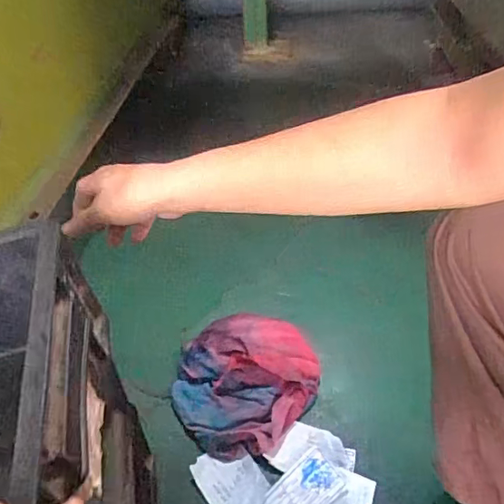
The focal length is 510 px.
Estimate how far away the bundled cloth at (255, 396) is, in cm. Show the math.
Opposite edges: (171, 386), (319, 386)
Actual size ≈ 19.7 cm
Size in the image = 319 - 171 = 148 px
Distance from the camera = focal length · actual size / size in the image = 510 · 19.7 / 148 = 67.9 cm
